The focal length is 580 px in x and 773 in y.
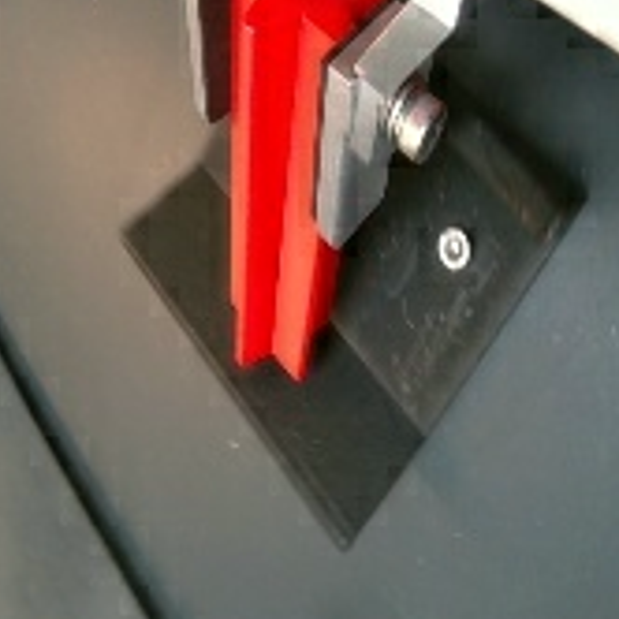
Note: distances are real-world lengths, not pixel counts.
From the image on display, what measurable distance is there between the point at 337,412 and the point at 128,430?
0.126 m

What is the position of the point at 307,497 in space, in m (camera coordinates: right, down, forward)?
(-0.001, 0.046, 0.196)

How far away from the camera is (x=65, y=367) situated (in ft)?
0.982

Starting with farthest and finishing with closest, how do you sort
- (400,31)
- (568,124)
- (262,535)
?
(262,535)
(568,124)
(400,31)

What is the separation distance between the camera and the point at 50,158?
11.28 inches

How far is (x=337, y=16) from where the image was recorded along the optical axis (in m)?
0.123

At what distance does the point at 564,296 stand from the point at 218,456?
0.485 feet

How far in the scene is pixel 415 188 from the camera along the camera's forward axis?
196mm

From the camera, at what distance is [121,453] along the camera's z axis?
0.940ft

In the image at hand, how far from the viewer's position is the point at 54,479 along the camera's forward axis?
29.4 centimetres

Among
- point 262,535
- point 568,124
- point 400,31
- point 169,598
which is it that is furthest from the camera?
point 169,598

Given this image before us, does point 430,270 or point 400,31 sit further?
point 430,270

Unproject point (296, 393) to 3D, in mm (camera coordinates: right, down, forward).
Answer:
(-5, 22, 206)

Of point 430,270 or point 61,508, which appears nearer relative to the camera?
point 430,270

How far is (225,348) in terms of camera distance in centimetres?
20.8

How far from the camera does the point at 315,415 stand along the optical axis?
0.669 ft

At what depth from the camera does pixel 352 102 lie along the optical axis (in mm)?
106

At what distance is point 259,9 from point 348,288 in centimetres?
10.2

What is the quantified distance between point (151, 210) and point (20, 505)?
149mm

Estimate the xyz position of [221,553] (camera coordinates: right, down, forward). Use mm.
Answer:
(-40, 82, 263)

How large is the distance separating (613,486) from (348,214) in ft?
0.378

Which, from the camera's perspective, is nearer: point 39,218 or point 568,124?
point 568,124

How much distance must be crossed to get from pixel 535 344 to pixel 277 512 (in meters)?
0.115
